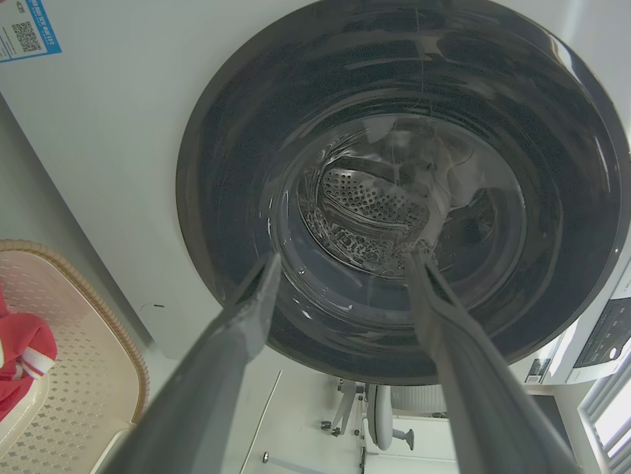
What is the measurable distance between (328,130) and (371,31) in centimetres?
10.1

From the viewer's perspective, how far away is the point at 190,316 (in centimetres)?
53.1

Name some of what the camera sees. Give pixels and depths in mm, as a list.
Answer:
- basket (83, 342): 402 mm

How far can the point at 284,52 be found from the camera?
0.244 m

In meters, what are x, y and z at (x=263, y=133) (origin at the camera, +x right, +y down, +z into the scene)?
(-0.048, -0.097, 0.300)

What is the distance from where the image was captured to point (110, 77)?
0.316 m

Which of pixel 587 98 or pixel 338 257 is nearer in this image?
pixel 587 98

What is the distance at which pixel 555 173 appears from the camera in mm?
262

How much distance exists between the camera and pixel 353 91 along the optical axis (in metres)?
0.267

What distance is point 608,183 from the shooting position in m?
0.250

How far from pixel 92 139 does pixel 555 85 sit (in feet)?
1.492

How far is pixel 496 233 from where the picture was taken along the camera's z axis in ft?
1.133

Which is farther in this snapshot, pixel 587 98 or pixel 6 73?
pixel 6 73

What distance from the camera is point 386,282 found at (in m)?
0.451

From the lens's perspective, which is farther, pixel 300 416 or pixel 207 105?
pixel 300 416

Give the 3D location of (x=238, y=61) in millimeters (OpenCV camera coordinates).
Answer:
(-61, -139, 254)

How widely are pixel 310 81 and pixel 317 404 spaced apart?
1727 mm

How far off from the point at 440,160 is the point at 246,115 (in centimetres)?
19.8
